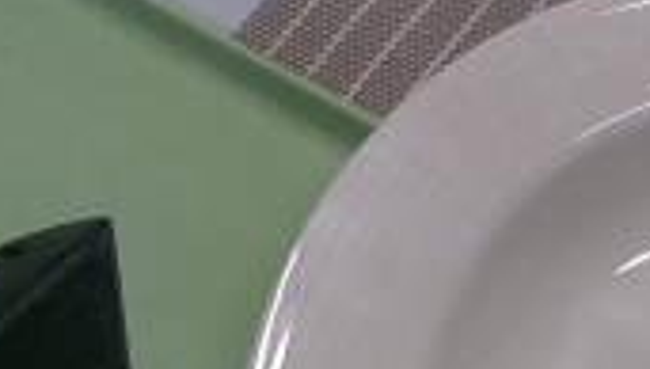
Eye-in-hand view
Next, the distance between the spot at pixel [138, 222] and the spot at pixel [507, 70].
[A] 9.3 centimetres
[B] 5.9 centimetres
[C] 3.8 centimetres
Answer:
A
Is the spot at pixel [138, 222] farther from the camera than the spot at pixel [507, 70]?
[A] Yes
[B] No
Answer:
A
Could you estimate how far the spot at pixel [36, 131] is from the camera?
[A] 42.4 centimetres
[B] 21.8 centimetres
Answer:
B
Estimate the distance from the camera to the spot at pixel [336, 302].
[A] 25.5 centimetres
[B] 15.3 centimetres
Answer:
B
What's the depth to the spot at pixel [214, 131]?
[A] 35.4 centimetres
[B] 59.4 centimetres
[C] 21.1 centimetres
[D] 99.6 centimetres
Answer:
C
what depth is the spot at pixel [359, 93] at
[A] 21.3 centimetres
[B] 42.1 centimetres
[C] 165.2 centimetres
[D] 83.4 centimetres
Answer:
A
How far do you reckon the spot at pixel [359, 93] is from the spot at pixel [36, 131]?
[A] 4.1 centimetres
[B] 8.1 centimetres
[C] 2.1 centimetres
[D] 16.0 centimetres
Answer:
B
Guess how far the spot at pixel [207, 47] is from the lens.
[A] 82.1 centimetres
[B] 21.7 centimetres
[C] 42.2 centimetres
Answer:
B
